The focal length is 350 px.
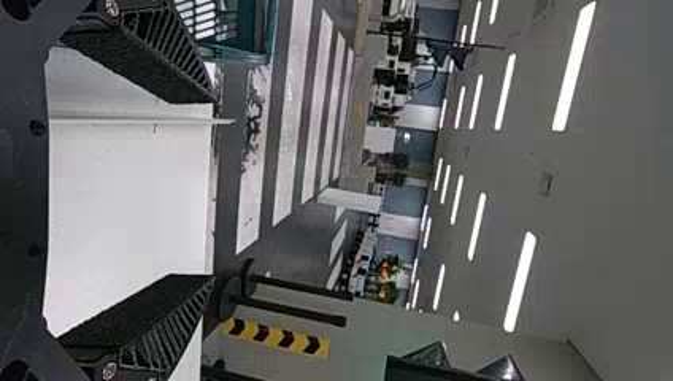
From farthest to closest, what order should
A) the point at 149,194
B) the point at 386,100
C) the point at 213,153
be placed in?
1. the point at 386,100
2. the point at 213,153
3. the point at 149,194

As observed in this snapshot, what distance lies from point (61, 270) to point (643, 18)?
12.092 ft

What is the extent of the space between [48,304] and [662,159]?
2.993 metres

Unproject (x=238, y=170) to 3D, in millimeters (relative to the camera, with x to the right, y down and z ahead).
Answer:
(-683, -128, 2407)

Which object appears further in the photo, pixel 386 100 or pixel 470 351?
pixel 386 100

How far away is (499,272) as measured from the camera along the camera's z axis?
185.87 inches

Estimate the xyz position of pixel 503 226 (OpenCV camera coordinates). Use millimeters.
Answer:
(2387, 533, 4897)

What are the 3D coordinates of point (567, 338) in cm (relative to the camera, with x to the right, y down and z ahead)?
(192.5, 125.4, 284.5)

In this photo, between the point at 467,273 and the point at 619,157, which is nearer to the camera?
the point at 619,157

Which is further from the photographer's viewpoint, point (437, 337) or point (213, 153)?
point (437, 337)

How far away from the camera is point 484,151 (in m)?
6.696

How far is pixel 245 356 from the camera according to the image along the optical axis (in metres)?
2.442

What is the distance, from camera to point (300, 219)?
429.2 cm

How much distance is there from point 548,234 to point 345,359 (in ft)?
8.136

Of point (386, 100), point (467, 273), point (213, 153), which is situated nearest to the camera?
point (213, 153)

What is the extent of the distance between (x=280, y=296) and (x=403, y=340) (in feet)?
3.741

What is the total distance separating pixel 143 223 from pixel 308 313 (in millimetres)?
2091

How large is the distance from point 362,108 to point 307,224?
367.7 centimetres

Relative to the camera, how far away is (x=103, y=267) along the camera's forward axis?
0.409m

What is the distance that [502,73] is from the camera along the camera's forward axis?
6.307 metres

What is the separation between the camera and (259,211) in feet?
9.543

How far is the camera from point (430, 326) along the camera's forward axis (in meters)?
2.824

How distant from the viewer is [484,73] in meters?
7.717
